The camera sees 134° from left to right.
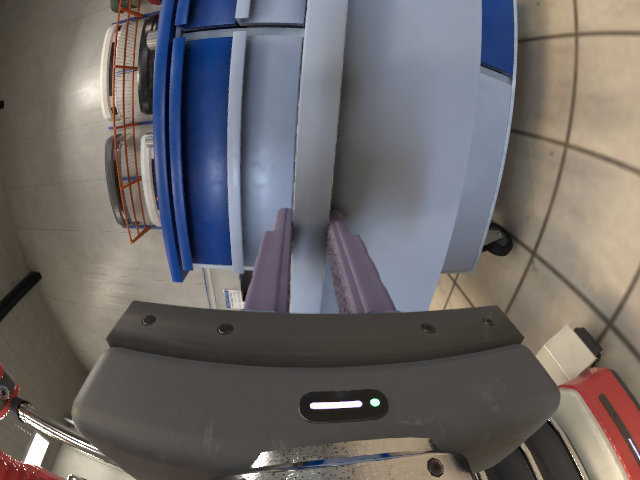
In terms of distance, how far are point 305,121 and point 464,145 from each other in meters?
0.131

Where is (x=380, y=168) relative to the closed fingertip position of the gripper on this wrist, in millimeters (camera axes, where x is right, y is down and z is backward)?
(54, -41, 11)

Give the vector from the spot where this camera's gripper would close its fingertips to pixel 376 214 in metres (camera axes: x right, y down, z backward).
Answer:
(0.053, -0.008, -0.004)

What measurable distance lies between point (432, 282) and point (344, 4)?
0.238 metres

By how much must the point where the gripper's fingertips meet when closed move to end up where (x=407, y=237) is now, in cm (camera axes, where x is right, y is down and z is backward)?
(8.2, 1.0, -1.5)

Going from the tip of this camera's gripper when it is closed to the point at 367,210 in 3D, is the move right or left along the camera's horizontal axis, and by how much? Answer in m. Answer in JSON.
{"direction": "right", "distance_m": 0.045}

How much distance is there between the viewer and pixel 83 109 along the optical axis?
3.453 meters

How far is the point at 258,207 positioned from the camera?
531 millimetres

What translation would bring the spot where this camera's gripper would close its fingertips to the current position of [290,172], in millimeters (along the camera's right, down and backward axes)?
(-47, -115, -298)

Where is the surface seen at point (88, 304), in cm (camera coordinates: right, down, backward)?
(-635.6, 177.1, -550.8)

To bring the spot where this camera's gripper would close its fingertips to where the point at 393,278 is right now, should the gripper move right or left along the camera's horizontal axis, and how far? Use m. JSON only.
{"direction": "right", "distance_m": 0.075}

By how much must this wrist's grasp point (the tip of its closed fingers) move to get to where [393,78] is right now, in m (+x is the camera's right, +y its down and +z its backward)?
(0.061, -0.103, 0.040)

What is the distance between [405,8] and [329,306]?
0.846 ft

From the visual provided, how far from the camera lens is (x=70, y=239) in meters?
4.626

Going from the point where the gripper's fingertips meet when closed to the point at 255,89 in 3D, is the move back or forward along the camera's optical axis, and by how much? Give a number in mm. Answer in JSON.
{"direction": "forward", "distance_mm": 226}

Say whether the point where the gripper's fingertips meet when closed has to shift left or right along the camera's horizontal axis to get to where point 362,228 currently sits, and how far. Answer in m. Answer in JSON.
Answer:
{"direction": "right", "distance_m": 0.042}

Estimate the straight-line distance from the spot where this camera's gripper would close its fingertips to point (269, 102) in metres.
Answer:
0.345

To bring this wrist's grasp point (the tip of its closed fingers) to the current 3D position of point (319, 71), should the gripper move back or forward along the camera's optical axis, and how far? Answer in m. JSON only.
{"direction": "back", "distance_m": 0.069}

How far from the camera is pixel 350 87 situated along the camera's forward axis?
0.170 meters

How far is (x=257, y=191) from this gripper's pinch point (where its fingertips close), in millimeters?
339
